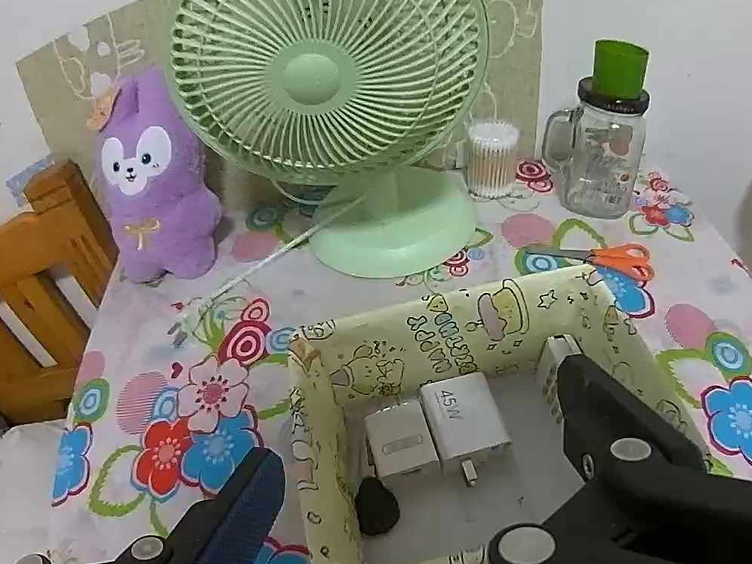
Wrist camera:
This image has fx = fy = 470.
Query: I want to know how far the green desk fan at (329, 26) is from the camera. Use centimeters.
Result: 21.2 centimeters
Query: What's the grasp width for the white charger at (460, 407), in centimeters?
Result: 4.5 centimeters
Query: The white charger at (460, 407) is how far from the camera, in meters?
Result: 0.295 meters
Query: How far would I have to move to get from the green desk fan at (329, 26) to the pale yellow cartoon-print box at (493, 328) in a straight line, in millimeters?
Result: 210 millimeters
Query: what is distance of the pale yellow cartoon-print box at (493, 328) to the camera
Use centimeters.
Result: 29.5 centimeters
